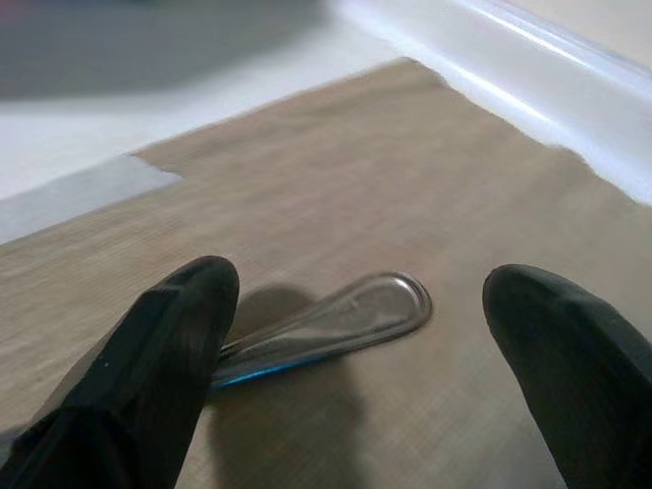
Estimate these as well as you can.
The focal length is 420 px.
Query: What's the camera's distance to the spot at pixel (537, 16), in metres? Reply in plain English.
Result: The camera is 0.184 meters from the spot at pixel (537, 16).
Query: What's the camera's distance to the spot at pixel (184, 168), in metres? Reply in plain English.
Result: Roughly 0.140 meters.
Query: In this image, which is closer: the spot at pixel (288, 303) or the spot at pixel (521, 136)? Reply in plain English.
Result: The spot at pixel (288, 303).
Query: How do the spot at pixel (506, 68) and the spot at pixel (26, 164) compare, which is closer to the camera? Reply in plain English.
Result: That's the spot at pixel (26, 164).
